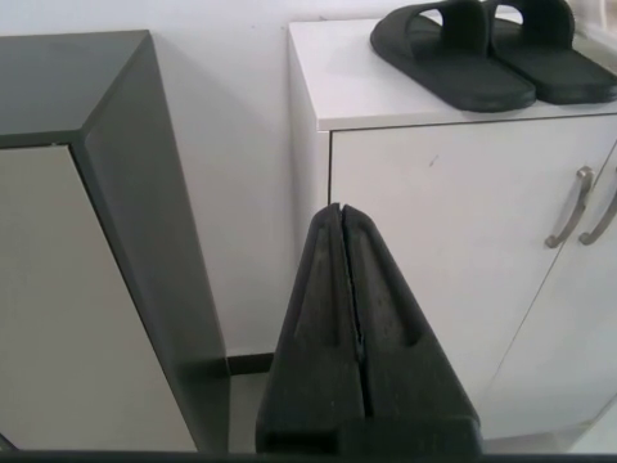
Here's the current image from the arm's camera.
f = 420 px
camera-to-surface at x=526, y=169 distance: 0.323 m
the surface at x=37, y=64 to the black slippers at x=494, y=52 dist: 0.386 m
the black slippers at x=494, y=52 depth from viewpoint: 0.336 m
closer to camera (the surface at x=37, y=64 vs the surface at x=266, y=287): The surface at x=37, y=64
the handles at x=582, y=207 depth: 0.345 m
